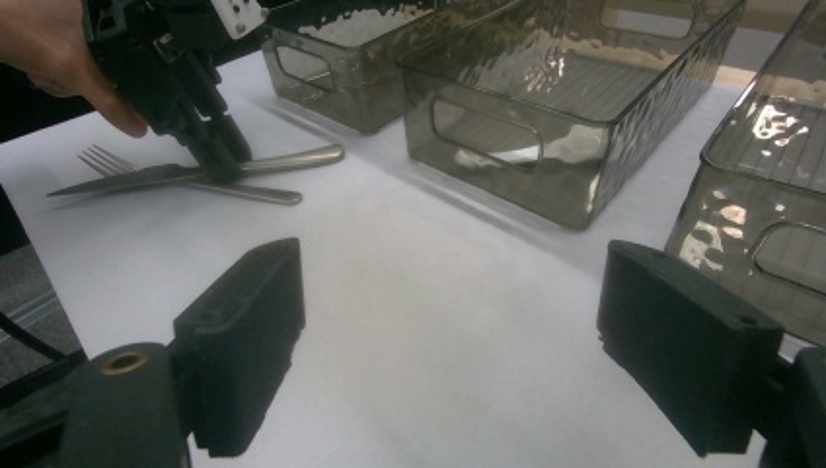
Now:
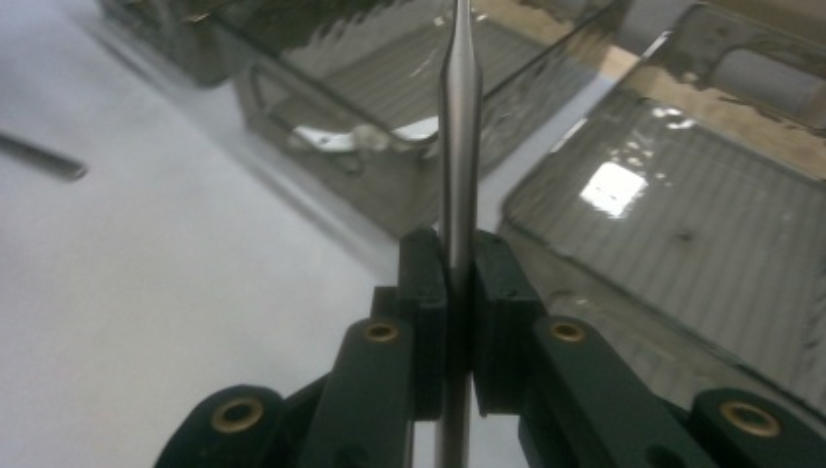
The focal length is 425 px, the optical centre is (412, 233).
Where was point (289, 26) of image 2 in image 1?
[443, 72]
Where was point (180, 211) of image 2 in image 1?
[375, 223]
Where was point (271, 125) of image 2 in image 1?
[444, 146]
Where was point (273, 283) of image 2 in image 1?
[471, 269]
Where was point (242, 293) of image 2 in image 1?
[447, 278]
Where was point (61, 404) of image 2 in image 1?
[324, 367]
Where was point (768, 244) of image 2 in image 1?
out of view
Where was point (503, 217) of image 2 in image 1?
[705, 164]
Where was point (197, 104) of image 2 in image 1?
[365, 147]
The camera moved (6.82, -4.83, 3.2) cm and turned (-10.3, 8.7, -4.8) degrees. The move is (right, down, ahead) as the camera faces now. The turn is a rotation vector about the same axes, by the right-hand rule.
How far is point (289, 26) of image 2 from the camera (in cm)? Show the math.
Same point in image 1: (443, 72)
Lens distortion: small
Without the rotation = (443, 72) rotated by (10.3, -8.7, 4.8) degrees = (396, -22)
Disparity in x = 396 - 289 = 107 px
Pixels from centre = 396 - 412 = -16 px
Depth = (focal length * move right - pixels from centre * move ahead) / disparity = (425 * 6.82 - (-16) * 3.2) / 107 = (2898.5 - (-51.2)) / 107 = 2949.7 / 107 = 27.6 cm
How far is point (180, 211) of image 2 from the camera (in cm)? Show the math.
Same point in image 1: (375, 223)
Lens distortion: small
Without the rotation = (375, 223) rotated by (10.3, -8.7, 4.8) degrees = (311, 138)
Disparity in x = 311 - 180 = 131 px
Pixels from centre = 311 - 412 = -101 px
Depth = (focal length * move right - pixels from centre * move ahead) / disparity = (425 * 6.82 - (-101) * 3.2) / 131 = (2898.5 - (-323.2)) / 131 = 3221.7 / 131 = 24.6 cm
